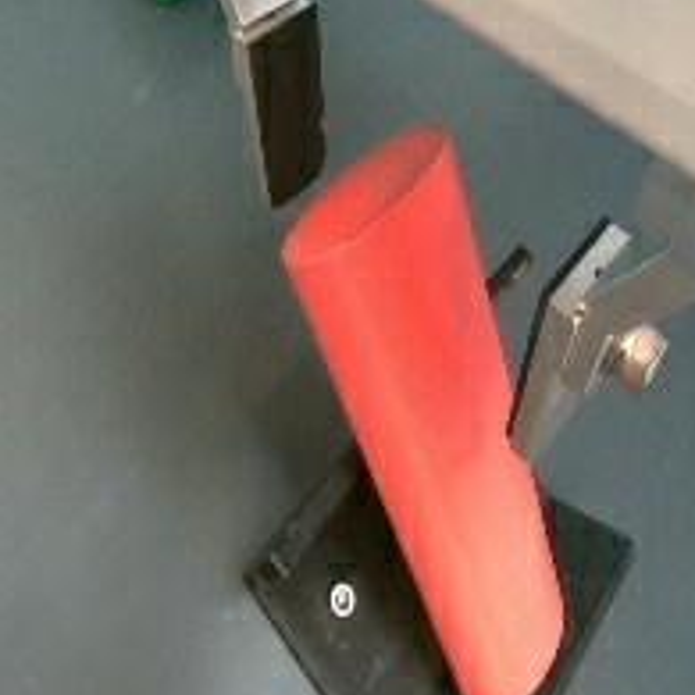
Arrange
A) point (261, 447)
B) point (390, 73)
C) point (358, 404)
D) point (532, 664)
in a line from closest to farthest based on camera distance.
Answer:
point (358, 404), point (532, 664), point (261, 447), point (390, 73)

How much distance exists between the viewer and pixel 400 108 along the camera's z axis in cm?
29.3

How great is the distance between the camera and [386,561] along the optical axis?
22.3cm

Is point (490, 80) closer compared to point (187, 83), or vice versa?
point (187, 83)

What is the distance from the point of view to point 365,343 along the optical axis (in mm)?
136

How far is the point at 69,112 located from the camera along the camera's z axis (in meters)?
0.242

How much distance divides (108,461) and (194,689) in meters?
0.071

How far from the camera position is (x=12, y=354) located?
8.32 inches

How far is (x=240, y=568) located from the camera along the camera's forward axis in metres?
0.213

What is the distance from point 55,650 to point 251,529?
0.073 metres

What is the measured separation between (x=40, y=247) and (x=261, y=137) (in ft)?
0.411

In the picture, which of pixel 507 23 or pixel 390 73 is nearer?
pixel 507 23

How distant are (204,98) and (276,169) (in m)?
0.128

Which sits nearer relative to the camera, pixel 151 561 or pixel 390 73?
pixel 151 561

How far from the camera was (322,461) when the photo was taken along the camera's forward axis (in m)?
0.233

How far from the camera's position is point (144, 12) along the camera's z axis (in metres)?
0.265

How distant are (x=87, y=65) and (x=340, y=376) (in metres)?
0.180

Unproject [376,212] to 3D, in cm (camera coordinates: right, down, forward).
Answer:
(0.7, -2.3, 13.0)

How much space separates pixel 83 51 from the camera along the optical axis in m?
0.251

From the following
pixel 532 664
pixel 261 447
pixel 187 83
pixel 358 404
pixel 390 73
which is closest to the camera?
pixel 358 404

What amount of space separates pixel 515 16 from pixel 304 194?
0.632ft

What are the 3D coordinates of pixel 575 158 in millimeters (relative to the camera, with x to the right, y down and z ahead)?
(133, -82, 321)

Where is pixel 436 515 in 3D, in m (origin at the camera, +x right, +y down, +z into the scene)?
(0.026, 0.037, 0.160)
